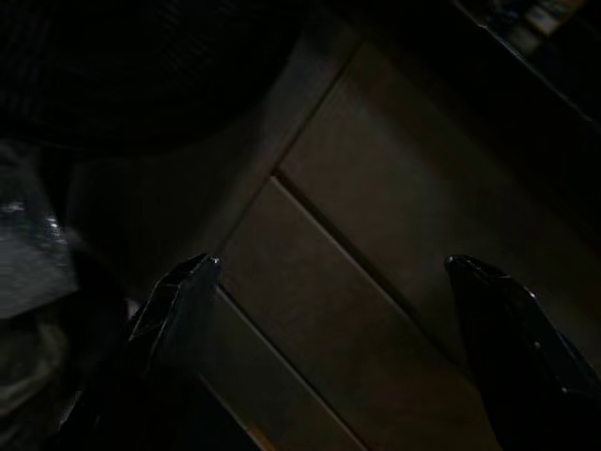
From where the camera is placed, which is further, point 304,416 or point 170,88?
point 304,416

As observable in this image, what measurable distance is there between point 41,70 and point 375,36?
0.284 m

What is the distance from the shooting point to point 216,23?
33.1 cm

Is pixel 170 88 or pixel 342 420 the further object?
pixel 342 420

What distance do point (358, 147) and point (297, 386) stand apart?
15.61 inches

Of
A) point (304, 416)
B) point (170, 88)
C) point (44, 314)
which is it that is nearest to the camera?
point (170, 88)

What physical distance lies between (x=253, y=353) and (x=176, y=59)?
18.37 inches

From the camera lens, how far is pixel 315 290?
1.630ft

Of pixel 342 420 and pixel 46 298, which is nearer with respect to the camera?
pixel 46 298

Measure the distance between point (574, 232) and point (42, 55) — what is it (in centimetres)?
45.7

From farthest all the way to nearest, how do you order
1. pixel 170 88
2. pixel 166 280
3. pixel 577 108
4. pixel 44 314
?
pixel 44 314, pixel 170 88, pixel 577 108, pixel 166 280

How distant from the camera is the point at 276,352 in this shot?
59.5cm

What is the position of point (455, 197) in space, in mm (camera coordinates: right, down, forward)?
(139, -23, 354)

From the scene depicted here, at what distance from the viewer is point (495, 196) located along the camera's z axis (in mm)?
338

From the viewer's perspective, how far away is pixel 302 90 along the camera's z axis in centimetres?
40.6

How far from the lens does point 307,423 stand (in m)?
0.618

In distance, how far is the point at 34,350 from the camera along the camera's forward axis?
443mm

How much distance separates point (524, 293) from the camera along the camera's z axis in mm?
83

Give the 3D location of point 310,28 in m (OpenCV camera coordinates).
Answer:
(0.005, -0.191, 0.377)

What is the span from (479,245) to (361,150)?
0.479 feet

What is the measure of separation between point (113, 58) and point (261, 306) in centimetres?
37.6

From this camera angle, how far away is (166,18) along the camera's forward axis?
0.315 metres

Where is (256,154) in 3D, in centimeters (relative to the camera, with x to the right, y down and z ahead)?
(-5.9, -8.4, 47.0)
